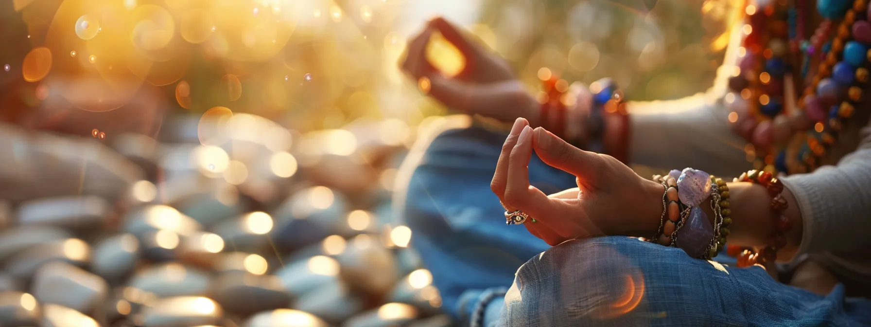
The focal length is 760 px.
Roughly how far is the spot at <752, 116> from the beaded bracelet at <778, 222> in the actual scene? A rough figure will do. around 0.26 meters
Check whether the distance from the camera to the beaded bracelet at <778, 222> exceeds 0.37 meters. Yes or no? yes
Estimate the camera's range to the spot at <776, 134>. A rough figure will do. around 0.77 meters
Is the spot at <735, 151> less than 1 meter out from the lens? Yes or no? yes
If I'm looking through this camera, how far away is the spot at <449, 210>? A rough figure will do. around 0.84 meters
